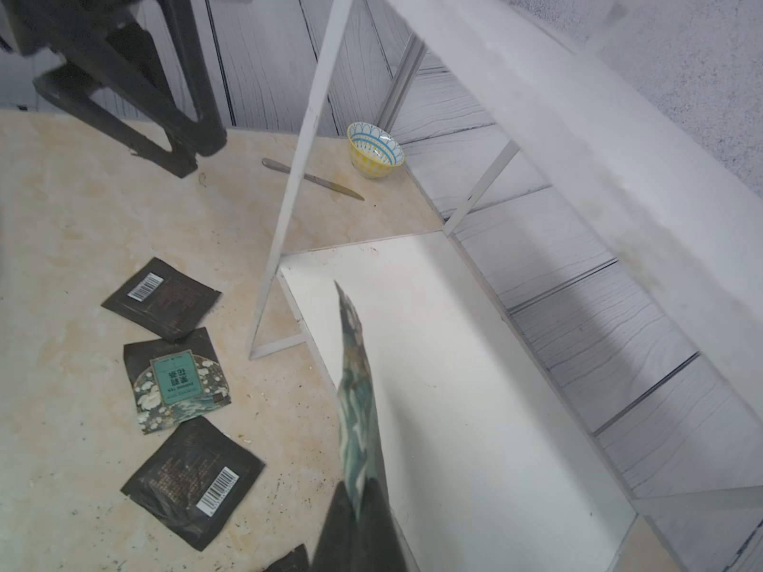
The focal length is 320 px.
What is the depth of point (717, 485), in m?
0.433
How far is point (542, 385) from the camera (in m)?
0.281
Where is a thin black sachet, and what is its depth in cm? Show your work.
Location: (195, 479)
Opposite edges: (158, 450), (234, 509)
Size in pixels = sqrt((234 - 158)^2 + (509 - 450)^2) = 96 px
Physical size: about 8.4 cm
Distance from the camera = focal length * physical size / size in pixels = 320 * 8.4 / 96 = 28.0 cm
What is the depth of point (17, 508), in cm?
23.8
